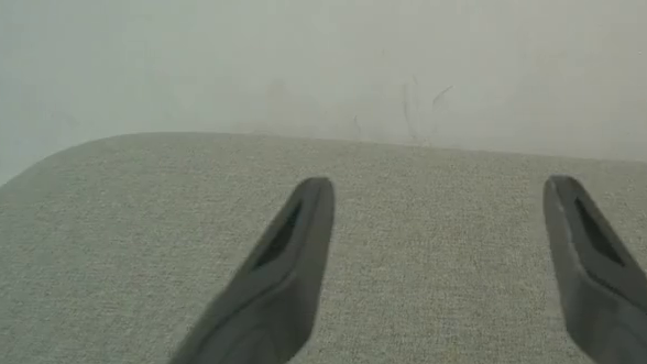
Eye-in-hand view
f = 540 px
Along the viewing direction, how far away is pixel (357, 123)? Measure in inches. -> 23 inches.
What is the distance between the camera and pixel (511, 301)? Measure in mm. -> 267 millimetres.
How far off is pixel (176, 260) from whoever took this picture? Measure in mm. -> 327 millimetres.
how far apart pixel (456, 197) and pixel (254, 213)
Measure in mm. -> 127 millimetres.
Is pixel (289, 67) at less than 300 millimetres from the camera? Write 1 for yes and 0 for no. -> 0
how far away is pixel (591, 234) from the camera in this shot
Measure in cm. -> 8 centimetres.
